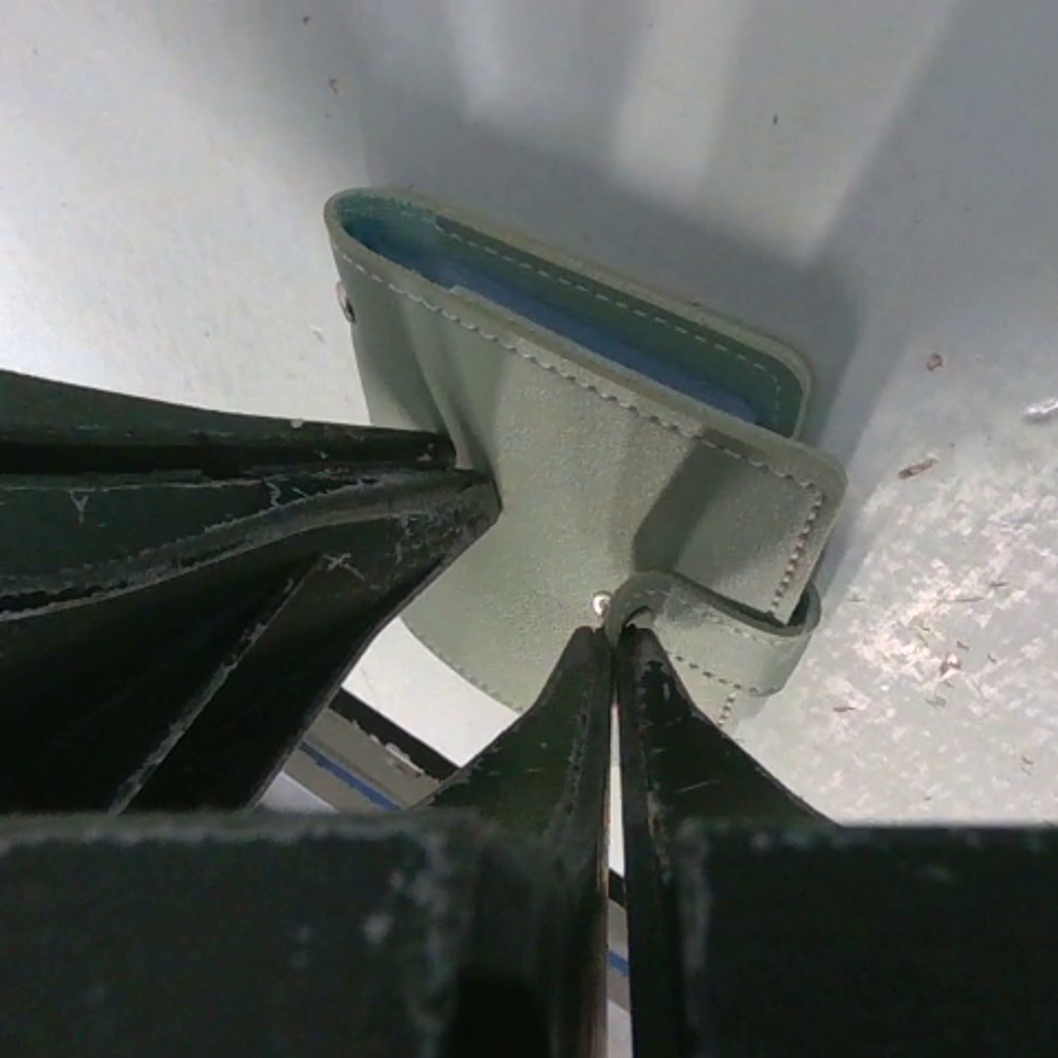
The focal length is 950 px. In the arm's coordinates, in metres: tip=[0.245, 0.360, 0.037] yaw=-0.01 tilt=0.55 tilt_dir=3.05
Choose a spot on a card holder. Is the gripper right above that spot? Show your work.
Card holder: pixel (602, 395)
Going straight down, the gripper lands at: (686, 549)
Error right in the picture ≈ -0.006 m
Error up in the picture ≈ 0.043 m
Picture right, in the arm's axes = (cos(yaw), sin(yaw)) = (cos(-0.01), sin(-0.01)) = (1.000, -0.010)
Picture up, in the arm's axes = (-sin(yaw), cos(yaw)) = (0.010, 1.000)
Move = error right × picture right + error up × picture up = -0.006 × (1.000, -0.010) + 0.043 × (0.010, 1.000) = (-0.006, 0.043) m
Target = tip + move = (0.245, 0.360) + (-0.006, 0.043) = (0.239, 0.403) m
Length of the move = √((-0.006)² + 0.043²) = 0.043 m
Lined up (within 0.02 m)? 0.043 ≥ 0.02, so no
